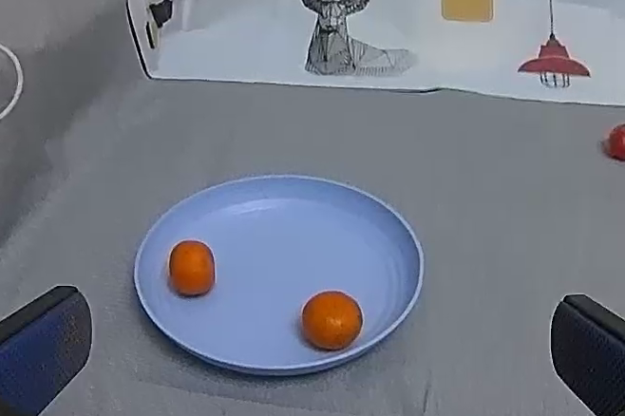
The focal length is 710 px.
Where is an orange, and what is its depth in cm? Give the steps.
Position in the image: (331, 317)
Edges: (301, 320), (362, 320)
Apparent size = 362 - 301 = 61 px
Actual size ≈ 3.8 cm
Distance from the camera = focal length × actual size / apparent size = 710 × 3.8 / 61 = 44.2 cm
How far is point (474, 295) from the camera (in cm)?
47.4
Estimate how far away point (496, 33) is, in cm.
77.5
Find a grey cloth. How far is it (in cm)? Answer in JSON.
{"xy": [78, 211], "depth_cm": 56.2}
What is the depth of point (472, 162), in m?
0.614
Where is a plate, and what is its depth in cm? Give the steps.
Position in the image: (283, 236)
Edges: (134, 275), (422, 275)
Apparent size = 422 - 134 = 288 px
Actual size ≈ 19.5 cm
Distance from the camera = focal length × actual size / apparent size = 710 × 19.5 / 288 = 48.1 cm
